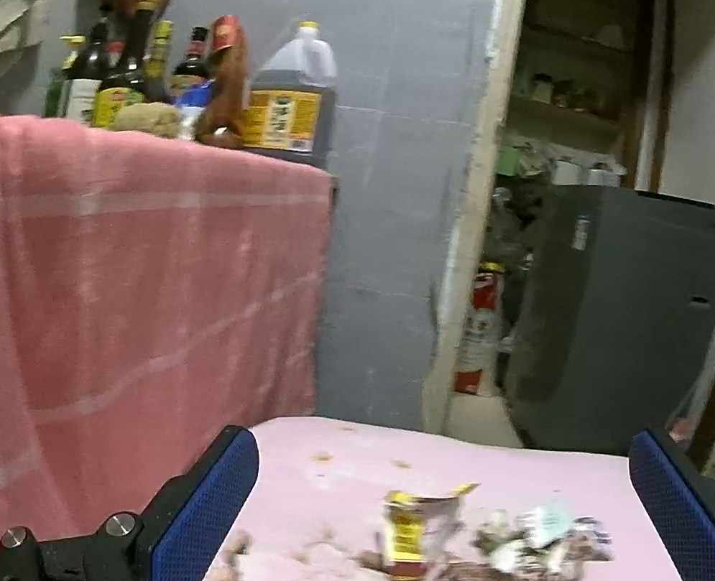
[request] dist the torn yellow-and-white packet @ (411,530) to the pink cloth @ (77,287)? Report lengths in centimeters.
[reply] 23.3 centimetres
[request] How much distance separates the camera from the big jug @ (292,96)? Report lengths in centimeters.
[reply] 62.4 centimetres
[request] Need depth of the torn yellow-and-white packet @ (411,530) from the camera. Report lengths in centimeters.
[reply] 24.3 centimetres
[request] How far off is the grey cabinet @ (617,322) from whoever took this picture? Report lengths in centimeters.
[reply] 102.8 centimetres
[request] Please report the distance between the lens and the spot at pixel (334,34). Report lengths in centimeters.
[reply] 67.3 centimetres
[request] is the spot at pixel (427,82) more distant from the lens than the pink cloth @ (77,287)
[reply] yes
